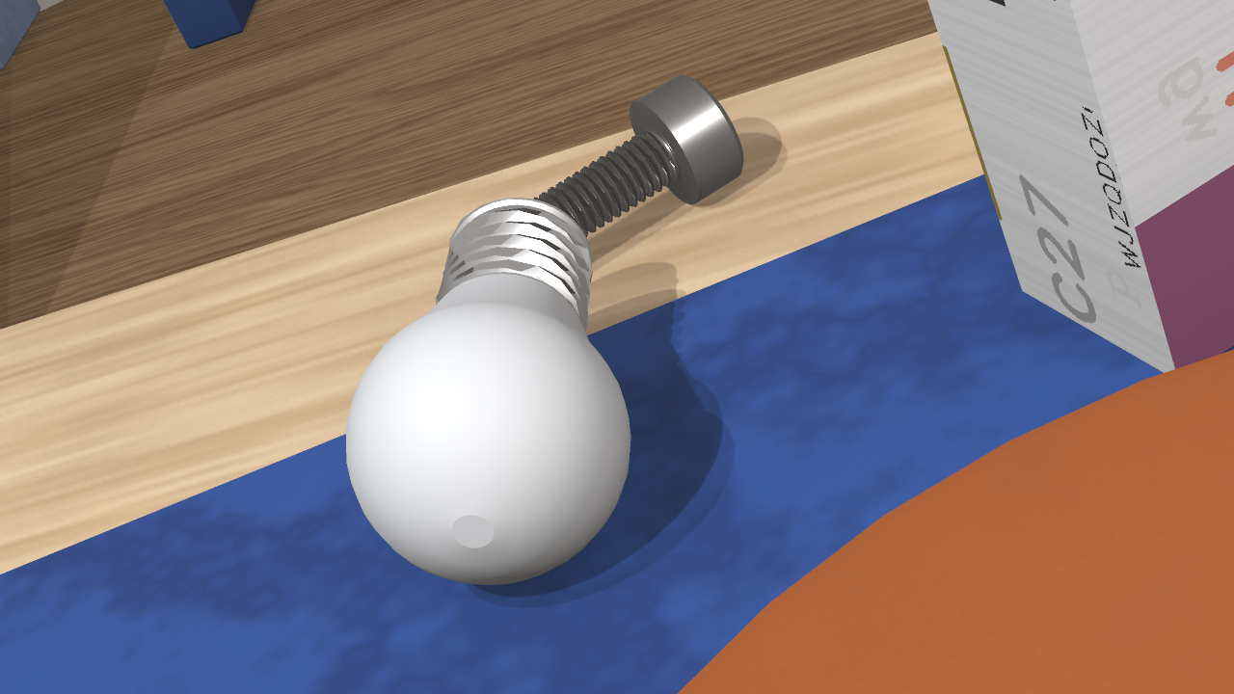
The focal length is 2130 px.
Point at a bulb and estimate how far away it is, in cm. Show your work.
Location: (494, 409)
Edges: (346, 427), (608, 368)
Size in the image = sqrt((608 - 346)^2 + (427 - 368)^2) = 269 px
Physical size: about 4.0 cm
Distance = focal length * physical size / size in the image = 2130 * 4.0 / 269 = 31.7 cm
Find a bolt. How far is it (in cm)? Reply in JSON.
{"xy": [658, 155], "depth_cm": 40.4}
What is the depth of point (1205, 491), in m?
0.269
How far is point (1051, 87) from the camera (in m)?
0.298
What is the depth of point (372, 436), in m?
0.314
